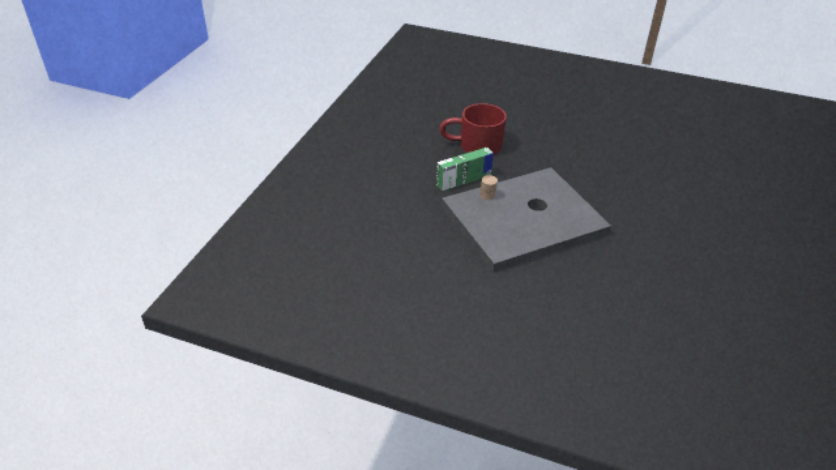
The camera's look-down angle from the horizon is 41 degrees.
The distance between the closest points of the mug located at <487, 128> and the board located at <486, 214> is 92 millimeters.
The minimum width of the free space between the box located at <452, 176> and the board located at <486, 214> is 35 millimeters.
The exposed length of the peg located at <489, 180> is 31 millimeters.
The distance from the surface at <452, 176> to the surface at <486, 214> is 104 millimeters.
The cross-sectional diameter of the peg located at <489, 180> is 25 millimeters.
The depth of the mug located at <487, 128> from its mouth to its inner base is 59 millimeters.
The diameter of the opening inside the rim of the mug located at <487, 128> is 72 millimeters.
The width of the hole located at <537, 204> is 32 millimeters.
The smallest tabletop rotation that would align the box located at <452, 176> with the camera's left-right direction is 29 degrees.
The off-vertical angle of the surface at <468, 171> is 0 degrees.
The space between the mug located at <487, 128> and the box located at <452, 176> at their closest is 37 millimeters.
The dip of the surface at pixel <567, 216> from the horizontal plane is 0 degrees.
